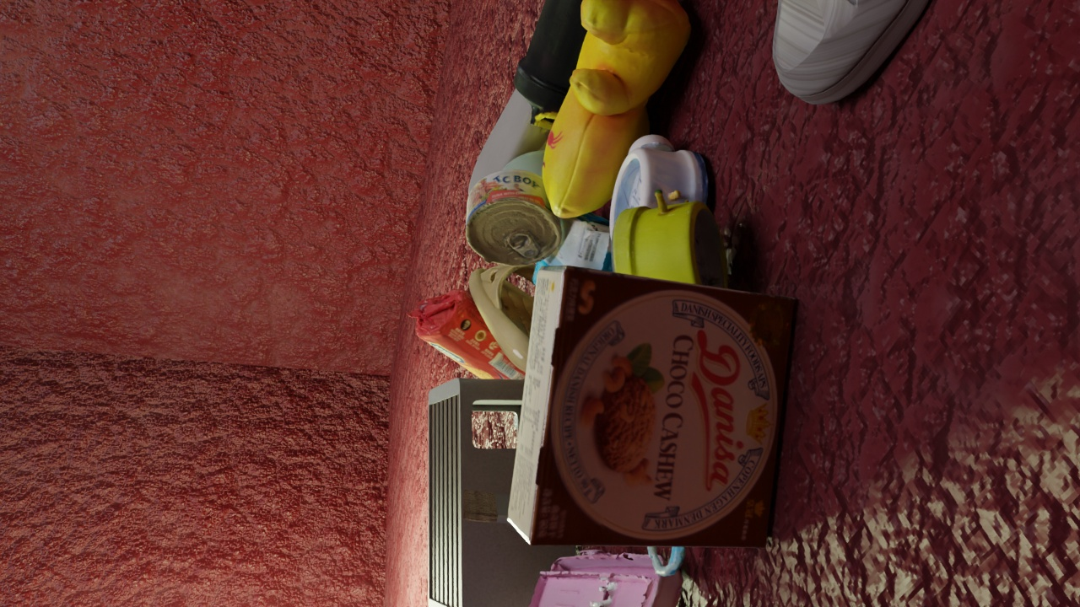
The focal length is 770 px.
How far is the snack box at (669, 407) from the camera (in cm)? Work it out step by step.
Opposite edges: (521, 407), (784, 407)
Actual size ≈ 14.5 cm
Apparent size = 784 − 521 = 263 px
Depth = focal length × actual size / apparent size = 770 × 14.5 / 263 = 42.5 cm
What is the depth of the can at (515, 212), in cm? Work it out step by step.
Opposite edges: (465, 226), (566, 226)
Actual size ≈ 9.1 cm
Apparent size = 566 − 465 = 101 px
Depth = focal length × actual size / apparent size = 770 × 9.1 / 101 = 69.4 cm
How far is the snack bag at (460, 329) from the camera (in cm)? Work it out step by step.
Opposite edges: (449, 292), (510, 379)
Actual size ≈ 12.8 cm
Apparent size = √((510 − 449)² + (379 − 292)²) = 106 px
Depth = focal length × actual size / apparent size = 770 × 12.8 / 106 = 93.0 cm
